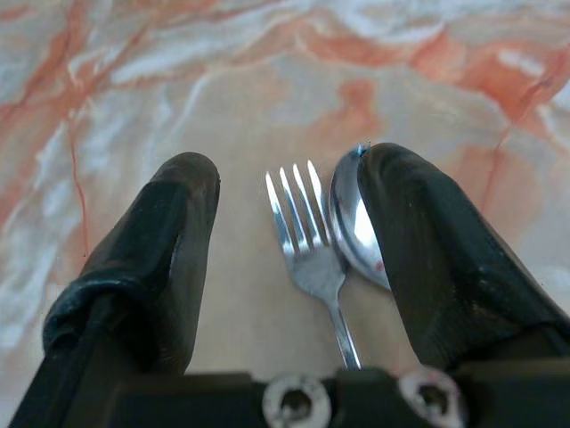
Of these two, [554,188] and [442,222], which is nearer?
[442,222]

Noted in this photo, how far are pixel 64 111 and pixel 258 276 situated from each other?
6.56 inches

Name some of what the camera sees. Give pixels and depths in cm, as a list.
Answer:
- silver fork (297, 224): 14.9 cm
- spoon (351, 224): 14.0 cm

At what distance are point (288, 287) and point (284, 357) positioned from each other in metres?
0.025

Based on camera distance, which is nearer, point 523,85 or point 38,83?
point 523,85

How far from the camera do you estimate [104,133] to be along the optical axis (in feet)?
0.657

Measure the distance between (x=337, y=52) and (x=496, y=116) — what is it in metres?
0.091

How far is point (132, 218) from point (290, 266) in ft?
0.277

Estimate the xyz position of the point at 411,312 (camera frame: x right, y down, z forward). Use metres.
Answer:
(0.027, 0.021, 0.073)

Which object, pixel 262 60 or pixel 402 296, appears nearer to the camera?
pixel 402 296

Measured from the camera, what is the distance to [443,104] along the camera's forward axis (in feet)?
0.560

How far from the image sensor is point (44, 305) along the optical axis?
152 millimetres

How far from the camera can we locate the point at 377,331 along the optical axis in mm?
123

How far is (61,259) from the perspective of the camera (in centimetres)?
16.2

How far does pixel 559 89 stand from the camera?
0.164 m

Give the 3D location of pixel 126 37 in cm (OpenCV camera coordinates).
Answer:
(-10.7, -11.9, 24.6)

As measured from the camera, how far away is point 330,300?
5.13 inches

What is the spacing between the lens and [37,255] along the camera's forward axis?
165 mm
